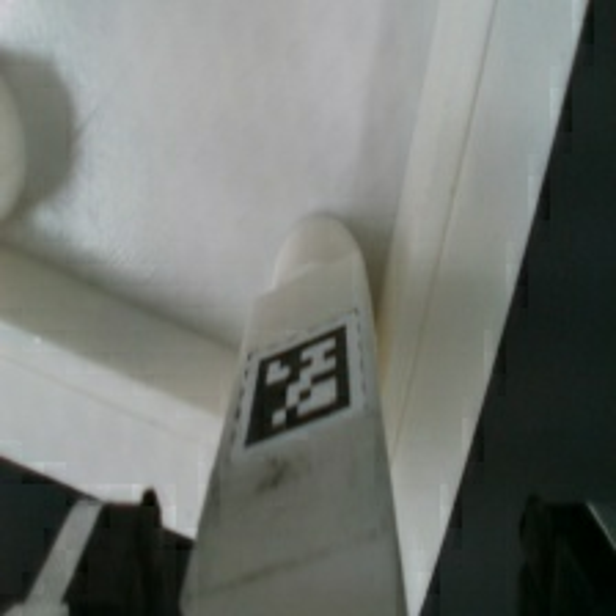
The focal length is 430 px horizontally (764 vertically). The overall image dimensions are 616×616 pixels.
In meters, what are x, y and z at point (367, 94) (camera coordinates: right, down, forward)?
(0.017, -0.036, 0.132)

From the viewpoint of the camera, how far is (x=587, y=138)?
5.35 inches

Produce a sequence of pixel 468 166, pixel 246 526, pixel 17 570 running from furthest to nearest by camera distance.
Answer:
1. pixel 17 570
2. pixel 468 166
3. pixel 246 526

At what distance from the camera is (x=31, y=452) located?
5.19 inches

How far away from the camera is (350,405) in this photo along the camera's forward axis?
7.9 centimetres

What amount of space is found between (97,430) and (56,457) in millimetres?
15

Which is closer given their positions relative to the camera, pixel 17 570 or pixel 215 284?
pixel 215 284

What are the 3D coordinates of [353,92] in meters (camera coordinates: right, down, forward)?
(0.012, -0.036, 0.132)

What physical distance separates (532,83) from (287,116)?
2.66 inches

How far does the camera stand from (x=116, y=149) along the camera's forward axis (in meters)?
0.138

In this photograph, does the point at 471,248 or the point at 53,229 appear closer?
the point at 471,248

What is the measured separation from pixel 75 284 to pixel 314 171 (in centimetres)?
8.2

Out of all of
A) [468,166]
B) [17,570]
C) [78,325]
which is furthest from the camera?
[17,570]

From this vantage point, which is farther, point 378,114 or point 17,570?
point 17,570

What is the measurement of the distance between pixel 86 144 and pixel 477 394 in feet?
0.415

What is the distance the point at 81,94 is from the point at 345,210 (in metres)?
0.084

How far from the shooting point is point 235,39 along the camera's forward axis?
0.427 ft

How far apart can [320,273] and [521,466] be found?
95 mm

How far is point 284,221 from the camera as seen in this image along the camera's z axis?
0.142 meters

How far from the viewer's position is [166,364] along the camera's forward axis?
0.440ft

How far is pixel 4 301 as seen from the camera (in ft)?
0.417

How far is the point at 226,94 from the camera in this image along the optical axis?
0.134m

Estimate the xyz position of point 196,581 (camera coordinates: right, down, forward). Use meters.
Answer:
(-0.018, 0.024, 0.067)
